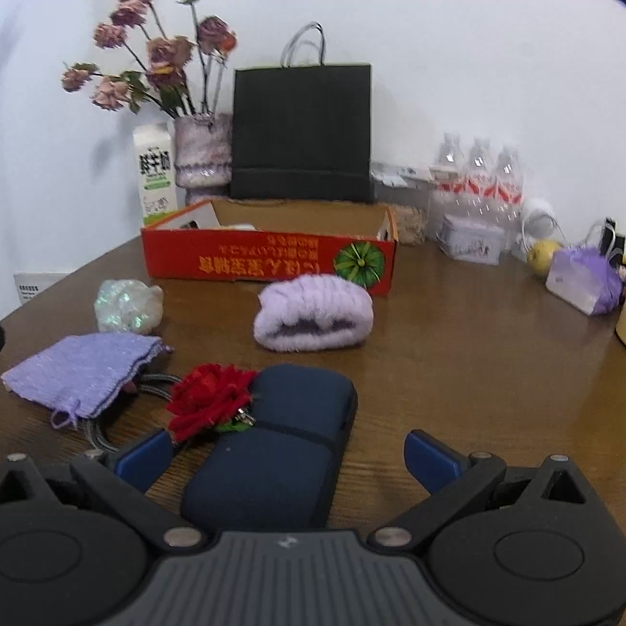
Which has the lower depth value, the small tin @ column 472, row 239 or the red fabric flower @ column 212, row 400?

the red fabric flower

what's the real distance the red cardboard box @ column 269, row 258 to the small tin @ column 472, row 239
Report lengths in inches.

14.3 in

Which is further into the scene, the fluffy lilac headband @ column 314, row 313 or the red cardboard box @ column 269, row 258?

the red cardboard box

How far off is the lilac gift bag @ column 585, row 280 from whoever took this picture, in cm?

38.8 cm

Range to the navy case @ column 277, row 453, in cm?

17.6 cm

